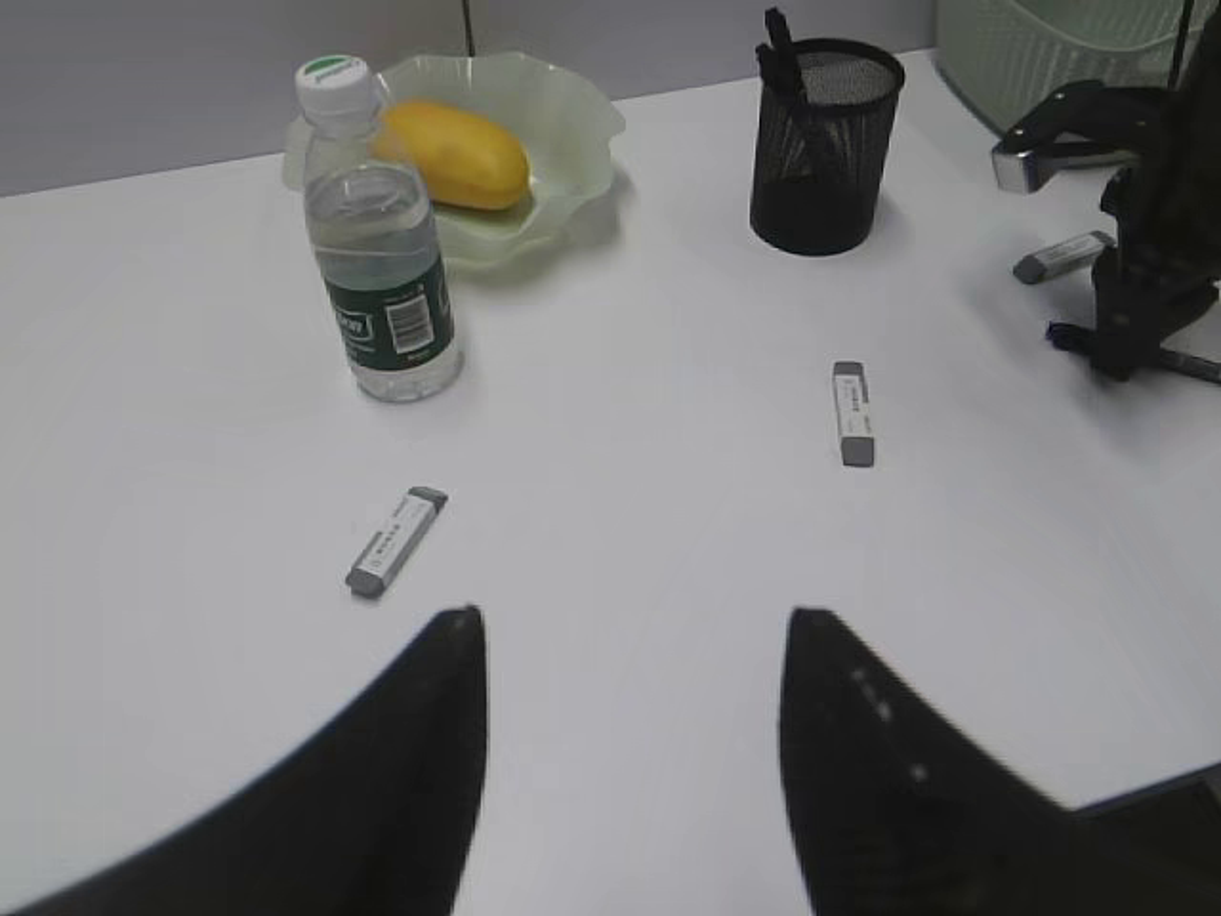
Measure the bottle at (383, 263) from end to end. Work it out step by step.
True span ≈ 17.2 cm
Opposite edges: (320, 57), (424, 395)
Apparent span = sqrt((424 - 320)^2 + (395 - 57)^2) = 354 px
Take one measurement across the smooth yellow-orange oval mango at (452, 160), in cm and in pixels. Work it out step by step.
True span ≈ 5.9 cm
Opposite edges: (439, 200), (468, 113)
Apparent span = sqrt((468 - 439)^2 + (200 - 113)^2) = 92 px
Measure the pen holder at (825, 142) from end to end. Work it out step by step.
True span ≈ 12.5 cm
Opposite edges: (795, 253), (842, 41)
Apparent span = sqrt((842 - 795)^2 + (253 - 41)^2) = 217 px
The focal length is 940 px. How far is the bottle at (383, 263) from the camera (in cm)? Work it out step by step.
Distance from the camera = focal length * true span / apparent span = 940 * 17.2 / 354 = 45.7 cm
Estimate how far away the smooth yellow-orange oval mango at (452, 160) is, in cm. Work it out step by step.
Distance from the camera = focal length * true span / apparent span = 940 * 5.9 / 92 = 60.3 cm
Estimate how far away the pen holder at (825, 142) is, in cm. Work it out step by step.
Distance from the camera = focal length * true span / apparent span = 940 * 12.5 / 217 = 54.1 cm
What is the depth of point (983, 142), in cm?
67.2
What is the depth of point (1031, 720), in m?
0.38
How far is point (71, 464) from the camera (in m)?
0.48
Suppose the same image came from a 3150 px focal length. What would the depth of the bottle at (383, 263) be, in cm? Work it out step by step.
Distance from the camera = focal length * true span / apparent span = 3150 * 17.2 / 354 = 153.1 cm
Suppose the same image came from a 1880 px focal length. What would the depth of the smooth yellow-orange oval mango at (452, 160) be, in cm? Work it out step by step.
Distance from the camera = focal length * true span / apparent span = 1880 * 5.9 / 92 = 120.6 cm
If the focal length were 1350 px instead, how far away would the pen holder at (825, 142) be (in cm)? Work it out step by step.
Distance from the camera = focal length * true span / apparent span = 1350 * 12.5 / 217 = 77.8 cm
